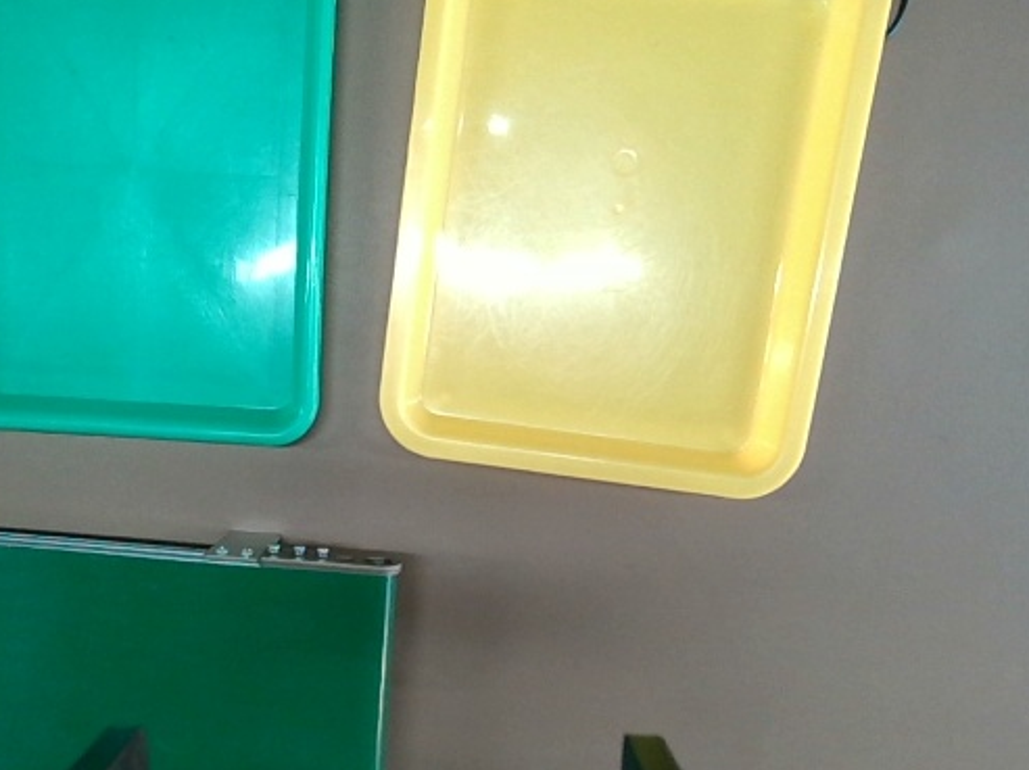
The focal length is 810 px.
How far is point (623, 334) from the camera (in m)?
0.52
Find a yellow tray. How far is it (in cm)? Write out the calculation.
Position in the image: (627, 201)
Opposite edges: (406, 176), (845, 230)
Apparent size = √((845 - 406)² + (230 - 176)²) = 442 px
Actual size ≈ 26.4 cm
Depth = focal length · actual size / apparent size = 810 · 26.4 / 442 = 48.4 cm
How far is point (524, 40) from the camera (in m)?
0.49
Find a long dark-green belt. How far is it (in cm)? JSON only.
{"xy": [65, 662], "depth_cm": 48.4}
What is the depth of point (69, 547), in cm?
47.9
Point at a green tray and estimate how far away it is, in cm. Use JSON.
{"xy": [128, 184], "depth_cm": 51.2}
